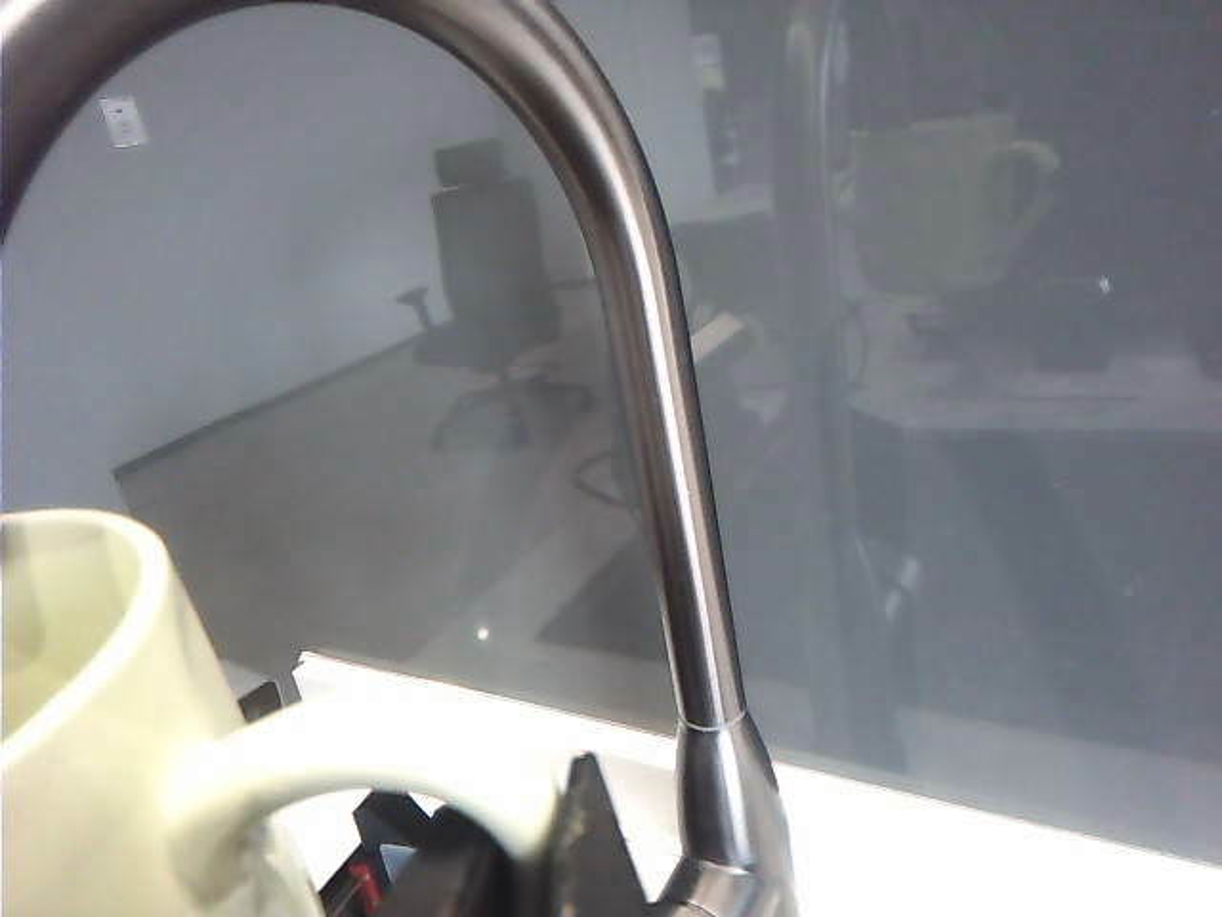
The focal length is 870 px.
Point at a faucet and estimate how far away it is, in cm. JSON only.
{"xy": [583, 157], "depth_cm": 22.9}
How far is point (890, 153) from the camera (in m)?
0.271
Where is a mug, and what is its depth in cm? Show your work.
Pixel: (951, 191)
Endpoints: (944, 118), (968, 288)
Span in pixels = √((968 - 944)² + (288 - 118)²) = 172 px
Physical span ≈ 5.2 cm
Distance from the camera = focal length × physical span / span in pixels = 870 × 5.2 / 172 = 26.3 cm
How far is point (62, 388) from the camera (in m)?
0.575
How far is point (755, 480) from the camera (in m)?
0.344
